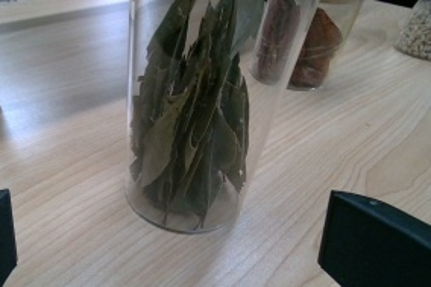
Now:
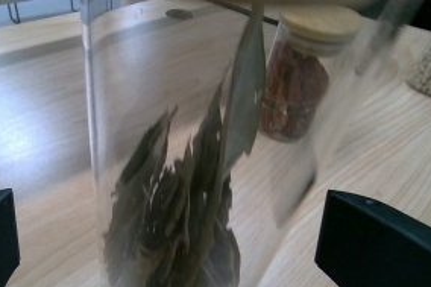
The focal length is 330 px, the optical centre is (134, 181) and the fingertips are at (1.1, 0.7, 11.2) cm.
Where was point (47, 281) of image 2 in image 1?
[75, 179]
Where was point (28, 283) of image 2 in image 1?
[58, 180]
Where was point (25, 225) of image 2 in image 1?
[51, 141]
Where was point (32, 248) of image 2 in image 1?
[59, 157]
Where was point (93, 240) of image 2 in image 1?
[114, 152]
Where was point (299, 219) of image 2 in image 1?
[296, 140]
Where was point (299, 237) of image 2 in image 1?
[297, 153]
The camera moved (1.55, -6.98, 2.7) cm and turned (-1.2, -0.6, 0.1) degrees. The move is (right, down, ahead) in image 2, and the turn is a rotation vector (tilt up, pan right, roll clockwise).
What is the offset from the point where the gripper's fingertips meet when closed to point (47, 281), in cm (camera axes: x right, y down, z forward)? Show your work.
Match in image 1: (75, 179)
Lens distortion: small
Without the rotation = (75, 179) rotated by (1.2, 0.6, -0.1) degrees = (79, 172)
Shift in y = 172 - 281 = -109 px
Pixels from centre = 172 - 181 = -9 px
Depth = (focal length * move down - pixels from centre * move ahead) / shift = (330 * (-6.98) - (-9) * 2.7) / (-109) = (-2303.4 - (-24.3)) / (-109) = -2279.1 / (-109) = 20.9 cm
Right of the camera = (x - centre x) * depth / focal length = (47 - 134) * 20.9 / 330 = -5.5 cm
Down from the camera = (y - centre y) * depth / focal length = (281 - 181) * 20.9 / 330 = 6.3 cm
From the fingertips = (right, down, depth) - fingertips = (-5.5, 6.3, 20.9) - (1.1, 0.7, 11.2) = (-6.6, 5.6, 9.7) cm
Is that point where the fingertips would close? no
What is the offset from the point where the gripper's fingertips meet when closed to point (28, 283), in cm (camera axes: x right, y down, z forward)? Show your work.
Match in image 1: (58, 180)
Lens distortion: small
Without the rotation = (58, 180) rotated by (1.2, 0.6, -0.1) degrees = (62, 173)
Shift in y = 173 - 283 = -110 px
Pixels from centre = 173 - 181 = -8 px
Depth = (focal length * move down - pixels from centre * move ahead) / shift = (330 * (-6.98) - (-8) * 2.7) / (-110) = (-2303.4 - (-21.6)) / (-110) = -2281.8 / (-110) = 20.7 cm
Right of the camera = (x - centre x) * depth / focal length = (28 - 134) * 20.7 / 330 = -6.6 cm
Down from the camera = (y - centre y) * depth / focal length = (283 - 181) * 20.7 / 330 = 6.4 cm
From the fingertips = (right, down, depth) - fingertips = (-6.6, 6.4, 20.7) - (1.1, 0.7, 11.2) = (-7.7, 5.7, 9.5) cm
Is that point where the fingertips would close? no
